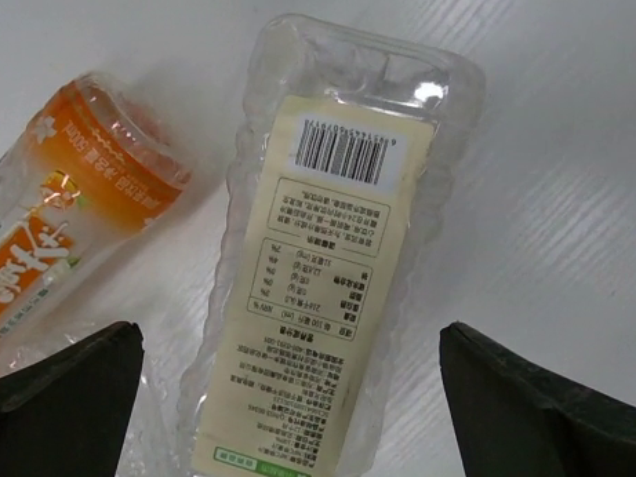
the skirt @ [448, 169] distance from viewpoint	no skirt in view
nearest pick (the spot at [162, 221], the cream label @ [323, 317])	the cream label @ [323, 317]
the spot at [286, 393] camera distance	17.8 cm
orange bottle position in the image	[18, 262]
